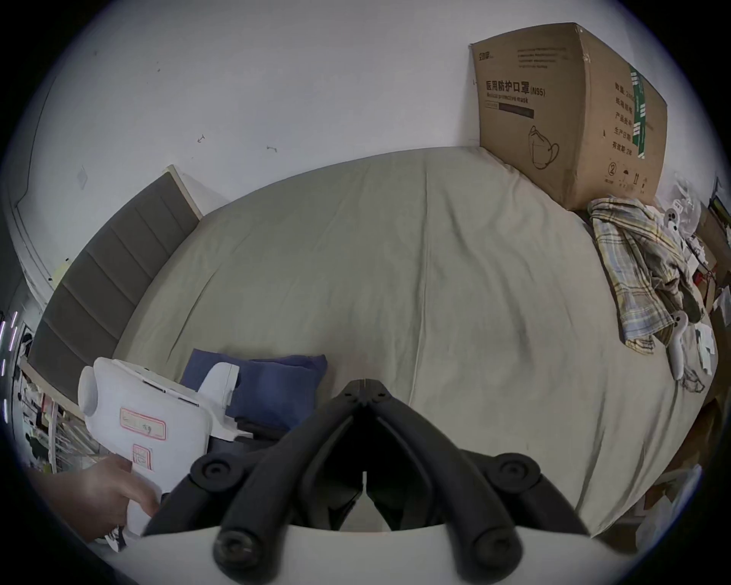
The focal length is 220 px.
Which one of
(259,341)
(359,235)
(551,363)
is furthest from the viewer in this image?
(359,235)

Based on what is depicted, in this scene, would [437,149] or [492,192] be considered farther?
[437,149]

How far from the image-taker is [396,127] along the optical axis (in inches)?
28.09

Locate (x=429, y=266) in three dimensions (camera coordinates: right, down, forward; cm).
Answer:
(9.8, -4.0, 31.8)

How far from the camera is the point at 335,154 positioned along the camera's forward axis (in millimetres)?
809

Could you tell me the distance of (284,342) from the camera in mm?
287

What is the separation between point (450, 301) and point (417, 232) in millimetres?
163

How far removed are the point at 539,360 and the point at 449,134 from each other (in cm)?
93.7

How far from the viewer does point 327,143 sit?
2.524ft

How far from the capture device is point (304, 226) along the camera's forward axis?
1.600 ft

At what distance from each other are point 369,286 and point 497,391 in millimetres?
220

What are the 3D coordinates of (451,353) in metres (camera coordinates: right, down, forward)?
(0.098, 0.069, 0.227)

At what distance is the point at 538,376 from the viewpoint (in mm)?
180

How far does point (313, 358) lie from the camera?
0.248 metres

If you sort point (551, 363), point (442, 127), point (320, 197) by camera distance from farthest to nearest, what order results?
point (442, 127) > point (320, 197) > point (551, 363)

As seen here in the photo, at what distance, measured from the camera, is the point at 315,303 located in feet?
1.049

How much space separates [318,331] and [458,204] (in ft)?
1.252

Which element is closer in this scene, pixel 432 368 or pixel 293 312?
pixel 432 368

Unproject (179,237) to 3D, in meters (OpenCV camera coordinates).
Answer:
(-0.931, -0.278, 0.792)

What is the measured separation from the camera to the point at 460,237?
346 mm

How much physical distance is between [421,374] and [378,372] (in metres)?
0.048

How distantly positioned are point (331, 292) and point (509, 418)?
0.289 metres

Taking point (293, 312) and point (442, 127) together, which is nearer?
point (293, 312)
